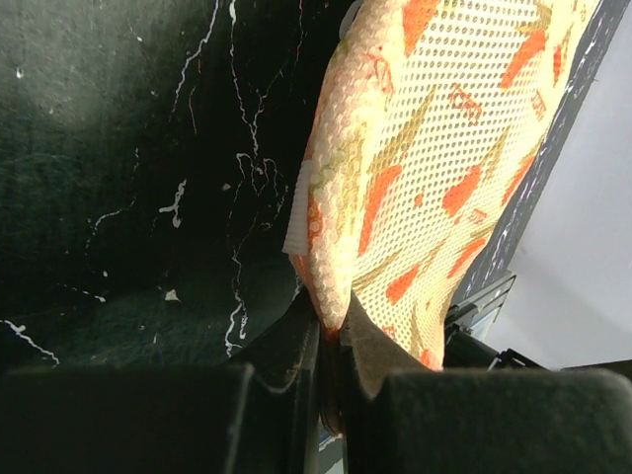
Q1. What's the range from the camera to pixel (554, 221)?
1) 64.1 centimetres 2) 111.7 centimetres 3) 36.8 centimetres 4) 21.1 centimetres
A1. 1)

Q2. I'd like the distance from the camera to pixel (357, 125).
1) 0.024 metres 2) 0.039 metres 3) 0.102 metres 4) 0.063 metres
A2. 3)

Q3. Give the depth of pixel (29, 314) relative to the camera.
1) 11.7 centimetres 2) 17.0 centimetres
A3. 1)

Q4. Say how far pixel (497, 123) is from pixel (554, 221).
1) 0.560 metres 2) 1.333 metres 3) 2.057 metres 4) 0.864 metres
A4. 1)

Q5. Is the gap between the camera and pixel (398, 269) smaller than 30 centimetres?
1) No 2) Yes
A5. 2)

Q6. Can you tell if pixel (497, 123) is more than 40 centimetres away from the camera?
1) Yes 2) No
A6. 2)

